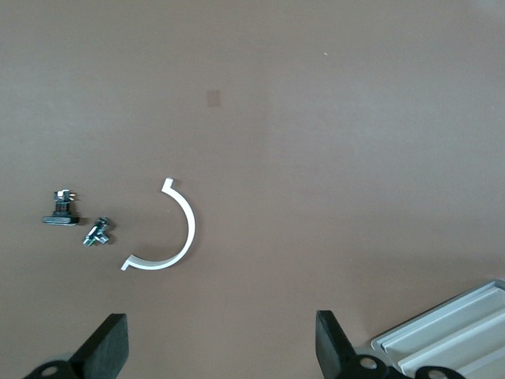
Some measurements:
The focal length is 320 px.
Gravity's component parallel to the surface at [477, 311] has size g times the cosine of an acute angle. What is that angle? around 70°
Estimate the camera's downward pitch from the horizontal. around 84°
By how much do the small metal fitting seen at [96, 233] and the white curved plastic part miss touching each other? around 0.048 metres
